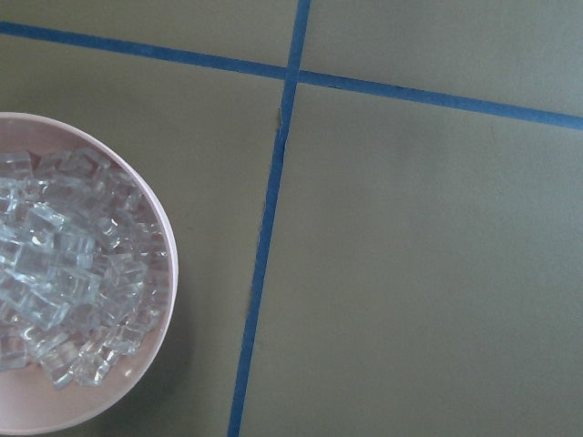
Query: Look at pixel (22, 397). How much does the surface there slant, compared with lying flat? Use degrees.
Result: 64
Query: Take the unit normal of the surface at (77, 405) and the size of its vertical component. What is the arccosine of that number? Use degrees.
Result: 69
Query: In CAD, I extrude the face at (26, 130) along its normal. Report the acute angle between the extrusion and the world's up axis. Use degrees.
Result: 78
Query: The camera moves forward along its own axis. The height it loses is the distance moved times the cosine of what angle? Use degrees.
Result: 3
